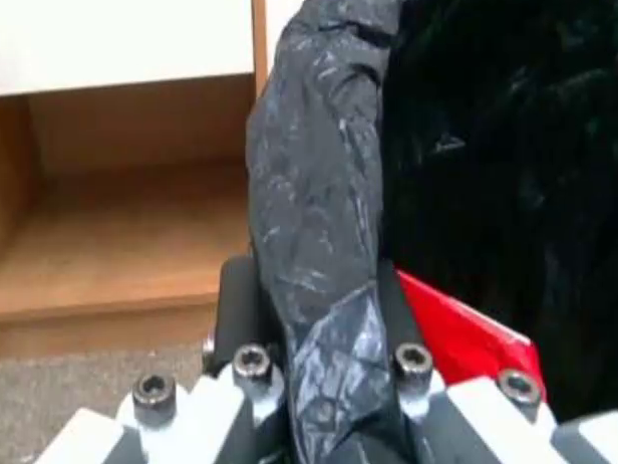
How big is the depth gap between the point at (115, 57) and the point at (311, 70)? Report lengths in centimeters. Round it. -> The distance from the camera to the point at (115, 57) exceeds that to the point at (311, 70) by 36 cm.
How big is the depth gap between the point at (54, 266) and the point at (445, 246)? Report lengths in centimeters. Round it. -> The distance from the camera to the point at (54, 266) exceeds that to the point at (445, 246) by 40 cm.
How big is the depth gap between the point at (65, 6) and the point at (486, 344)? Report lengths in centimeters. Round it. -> The distance from the camera to the point at (65, 6) exceeds that to the point at (486, 344) by 24 cm.
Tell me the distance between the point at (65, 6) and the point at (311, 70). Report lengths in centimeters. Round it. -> The distance separating the point at (65, 6) and the point at (311, 70) is roughly 42 cm.
